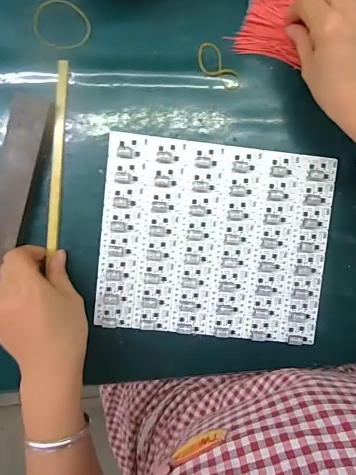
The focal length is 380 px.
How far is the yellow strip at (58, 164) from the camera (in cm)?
38.9
